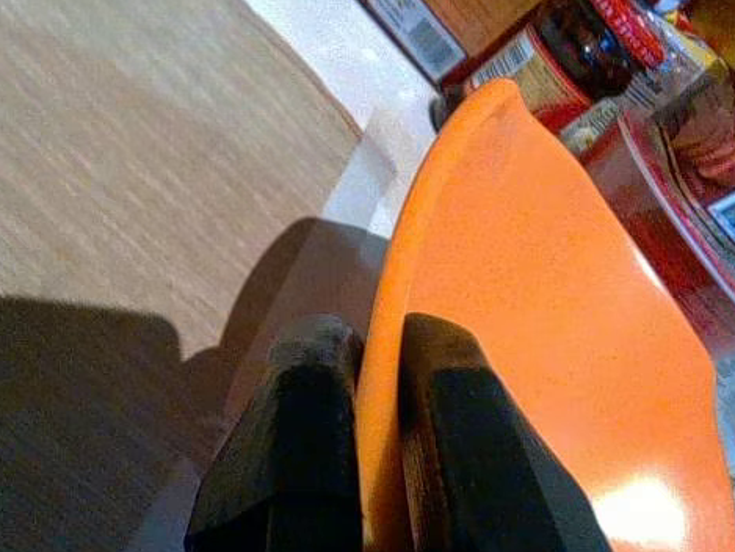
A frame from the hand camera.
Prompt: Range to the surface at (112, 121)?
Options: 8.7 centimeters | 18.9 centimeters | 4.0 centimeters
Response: 18.9 centimeters

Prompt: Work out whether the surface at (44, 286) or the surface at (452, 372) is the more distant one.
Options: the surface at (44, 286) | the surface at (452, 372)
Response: the surface at (44, 286)

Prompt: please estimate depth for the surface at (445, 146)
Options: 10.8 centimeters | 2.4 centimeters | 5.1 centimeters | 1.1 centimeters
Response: 10.8 centimeters

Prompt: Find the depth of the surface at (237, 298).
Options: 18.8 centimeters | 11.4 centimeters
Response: 18.8 centimeters

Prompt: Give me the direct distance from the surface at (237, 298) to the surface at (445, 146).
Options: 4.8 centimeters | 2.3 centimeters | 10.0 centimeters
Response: 10.0 centimeters

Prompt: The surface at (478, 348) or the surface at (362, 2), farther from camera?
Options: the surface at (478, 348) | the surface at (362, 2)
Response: the surface at (362, 2)

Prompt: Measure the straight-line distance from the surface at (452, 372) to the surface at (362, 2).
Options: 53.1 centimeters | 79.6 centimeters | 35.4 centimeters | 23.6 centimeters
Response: 35.4 centimeters

